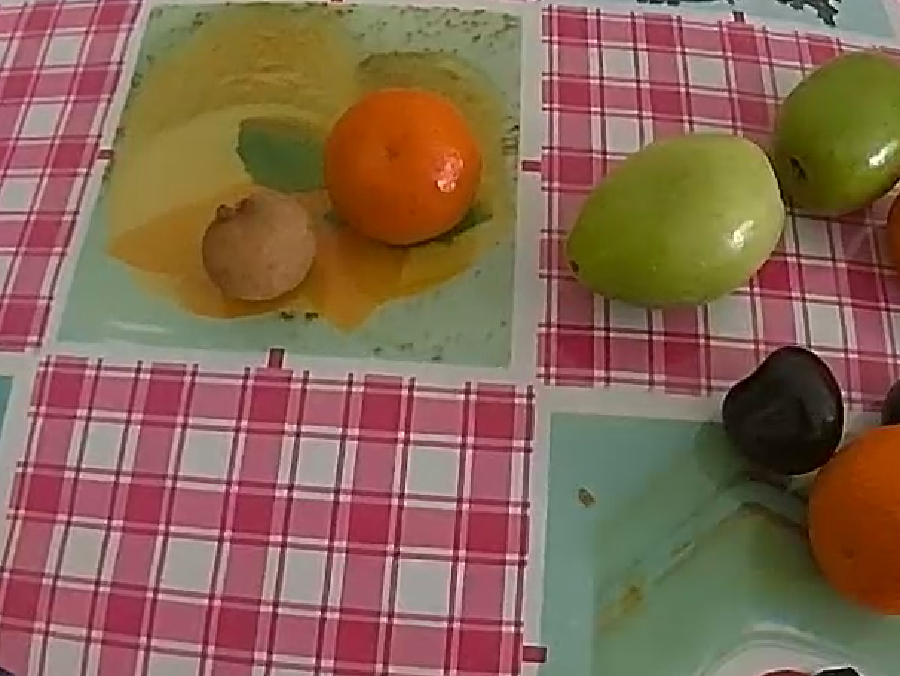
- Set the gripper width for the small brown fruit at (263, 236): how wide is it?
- The real-world width of the small brown fruit at (263, 236) is close to 2.6 cm.
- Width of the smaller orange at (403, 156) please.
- The smaller orange at (403, 156) is approximately 3.6 cm in width.
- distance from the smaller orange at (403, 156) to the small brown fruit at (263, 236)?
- Taking depth into account, the smaller orange at (403, 156) and the small brown fruit at (263, 236) are 3.6 cm apart.
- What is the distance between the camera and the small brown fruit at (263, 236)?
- The distance between the camera and the small brown fruit at (263, 236) comes out to 20.4 cm.
